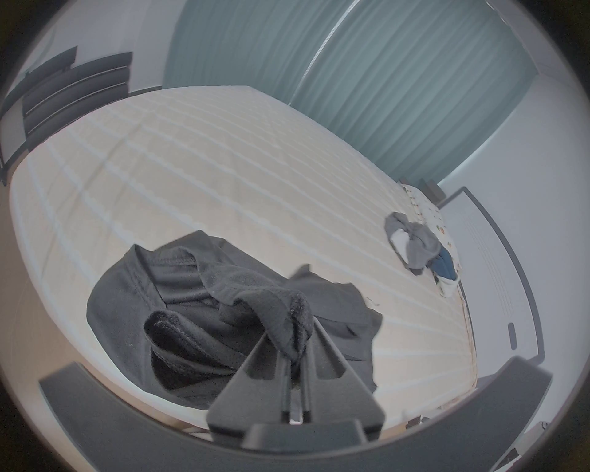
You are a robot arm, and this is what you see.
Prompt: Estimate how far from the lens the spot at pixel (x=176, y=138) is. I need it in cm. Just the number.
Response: 29.4

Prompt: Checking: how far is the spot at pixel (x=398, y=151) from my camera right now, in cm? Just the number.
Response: 125.7

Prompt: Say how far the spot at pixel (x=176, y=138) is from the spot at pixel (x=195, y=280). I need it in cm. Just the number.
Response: 36.2

